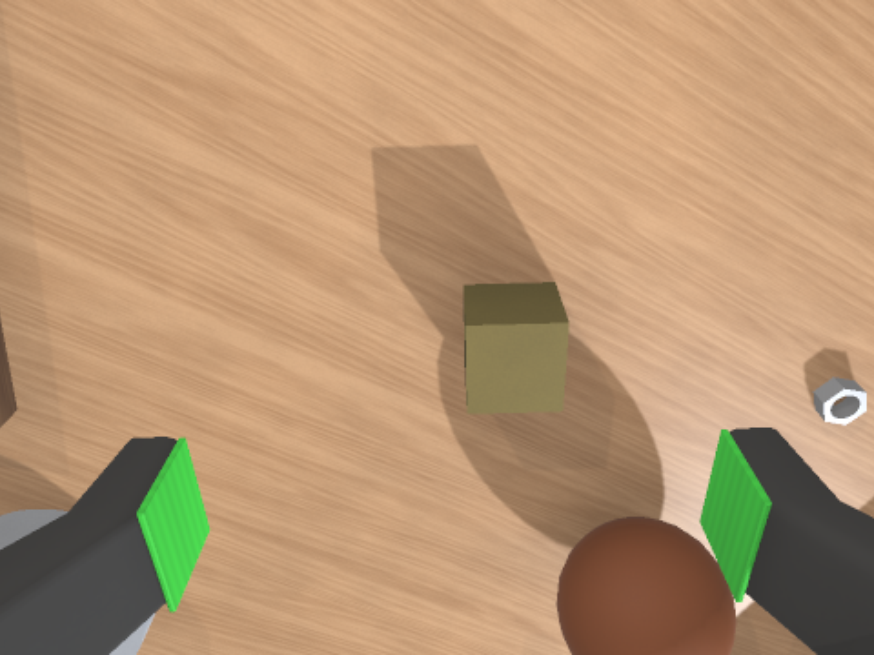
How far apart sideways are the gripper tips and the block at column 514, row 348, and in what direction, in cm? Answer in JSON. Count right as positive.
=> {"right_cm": 1.6}
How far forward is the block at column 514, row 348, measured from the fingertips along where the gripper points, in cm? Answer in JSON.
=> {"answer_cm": 6.7}
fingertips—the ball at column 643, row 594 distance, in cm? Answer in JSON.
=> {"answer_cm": 11.7}
